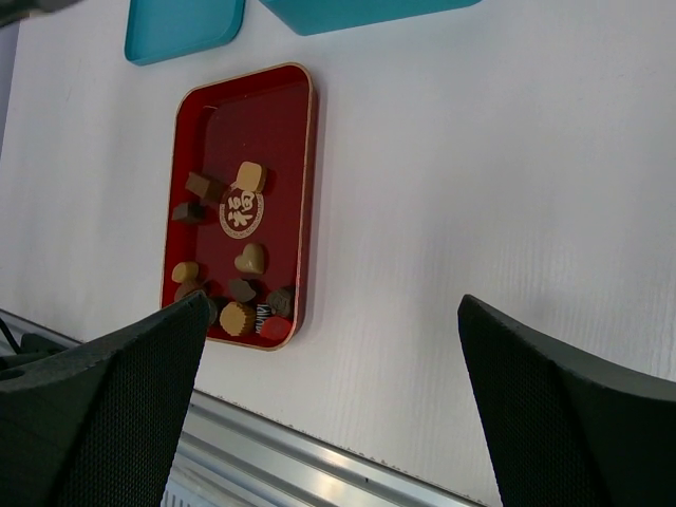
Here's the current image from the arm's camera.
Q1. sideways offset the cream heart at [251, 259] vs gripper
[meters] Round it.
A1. Left: 0.07 m

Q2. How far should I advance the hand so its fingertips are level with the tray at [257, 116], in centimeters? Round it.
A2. 26 cm

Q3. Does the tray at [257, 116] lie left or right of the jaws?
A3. Left

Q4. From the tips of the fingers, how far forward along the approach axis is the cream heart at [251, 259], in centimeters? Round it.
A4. 14 cm

